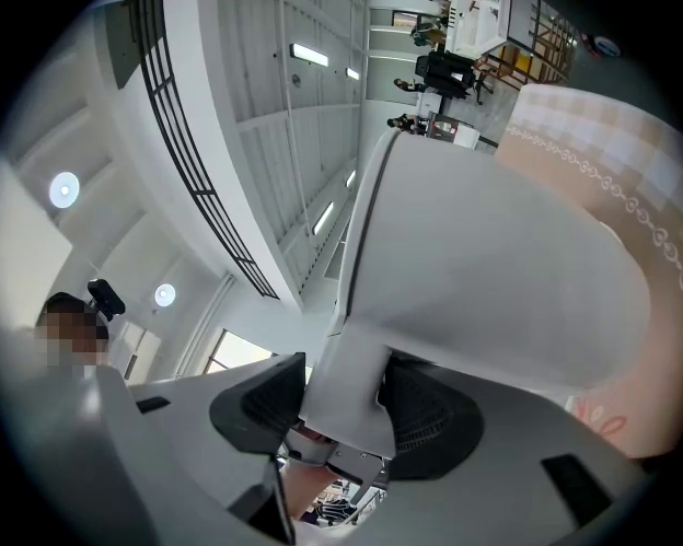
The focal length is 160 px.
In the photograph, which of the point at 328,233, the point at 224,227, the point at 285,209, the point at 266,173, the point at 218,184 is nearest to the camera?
the point at 218,184

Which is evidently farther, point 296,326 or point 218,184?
point 296,326

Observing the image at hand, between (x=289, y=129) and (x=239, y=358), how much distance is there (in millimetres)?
5153

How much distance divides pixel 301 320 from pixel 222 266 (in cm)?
254.8

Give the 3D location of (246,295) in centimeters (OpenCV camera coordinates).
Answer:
(-264.8, 63.9, 423.7)

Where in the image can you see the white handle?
(343, 378)

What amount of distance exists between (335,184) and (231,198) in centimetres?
328.3

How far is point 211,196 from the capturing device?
1.85 meters

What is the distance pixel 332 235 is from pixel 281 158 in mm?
3184

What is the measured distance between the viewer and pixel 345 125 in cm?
379.9

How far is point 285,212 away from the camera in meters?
2.80

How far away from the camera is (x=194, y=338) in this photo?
10.318 feet

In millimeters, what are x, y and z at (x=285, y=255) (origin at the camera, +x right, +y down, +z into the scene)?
(-1018, -318, 2891)

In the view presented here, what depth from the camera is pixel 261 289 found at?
4.03 meters

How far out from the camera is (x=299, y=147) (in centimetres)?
252.0

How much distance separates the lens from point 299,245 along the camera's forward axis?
361.8 cm

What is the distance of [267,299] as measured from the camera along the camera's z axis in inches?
166.92

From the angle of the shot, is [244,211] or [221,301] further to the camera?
[221,301]
